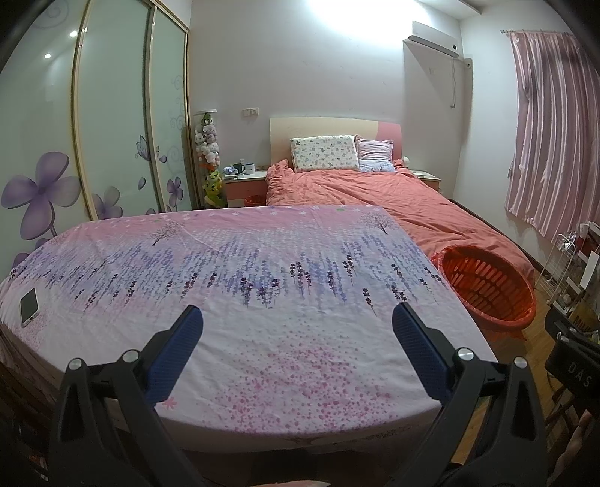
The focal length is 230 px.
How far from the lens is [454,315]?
0.954 feet

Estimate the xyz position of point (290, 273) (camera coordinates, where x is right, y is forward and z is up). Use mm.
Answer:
(-16, 398, -50)

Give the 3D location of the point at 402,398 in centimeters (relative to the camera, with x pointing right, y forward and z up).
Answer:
(11.4, 19.3, -17.0)

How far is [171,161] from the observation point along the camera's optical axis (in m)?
1.73

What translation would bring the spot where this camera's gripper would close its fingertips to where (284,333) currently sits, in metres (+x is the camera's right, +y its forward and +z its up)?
(-0.020, 0.155, -0.081)

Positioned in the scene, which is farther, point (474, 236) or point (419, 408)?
point (474, 236)

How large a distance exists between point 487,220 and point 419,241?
2.21 metres

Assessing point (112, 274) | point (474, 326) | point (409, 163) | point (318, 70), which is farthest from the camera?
point (409, 163)

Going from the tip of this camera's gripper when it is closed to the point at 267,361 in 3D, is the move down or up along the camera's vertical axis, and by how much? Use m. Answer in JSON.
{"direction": "down", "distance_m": 0.104}

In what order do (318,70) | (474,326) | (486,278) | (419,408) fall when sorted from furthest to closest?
(318,70)
(486,278)
(474,326)
(419,408)

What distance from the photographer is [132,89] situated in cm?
98.2

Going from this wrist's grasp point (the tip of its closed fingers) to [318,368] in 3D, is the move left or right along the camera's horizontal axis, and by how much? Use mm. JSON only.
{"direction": "right", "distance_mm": 23}

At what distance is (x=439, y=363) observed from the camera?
0.218 ft

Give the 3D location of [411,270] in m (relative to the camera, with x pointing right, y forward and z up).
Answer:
(0.211, 0.399, -0.049)

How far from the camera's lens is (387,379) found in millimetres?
218

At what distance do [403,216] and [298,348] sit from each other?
3.999 ft

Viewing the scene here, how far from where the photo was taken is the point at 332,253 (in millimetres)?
452

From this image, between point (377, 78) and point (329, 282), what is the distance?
8.703 ft

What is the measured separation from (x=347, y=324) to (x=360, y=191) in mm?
1482

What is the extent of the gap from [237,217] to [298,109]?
2030mm

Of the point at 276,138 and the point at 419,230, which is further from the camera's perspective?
the point at 276,138

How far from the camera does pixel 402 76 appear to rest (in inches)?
77.92

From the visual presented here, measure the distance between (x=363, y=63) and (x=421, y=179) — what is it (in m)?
1.48

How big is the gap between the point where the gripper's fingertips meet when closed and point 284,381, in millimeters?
150

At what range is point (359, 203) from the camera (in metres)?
1.45

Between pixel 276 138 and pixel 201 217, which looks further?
pixel 276 138

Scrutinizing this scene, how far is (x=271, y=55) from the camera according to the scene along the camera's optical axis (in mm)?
1789
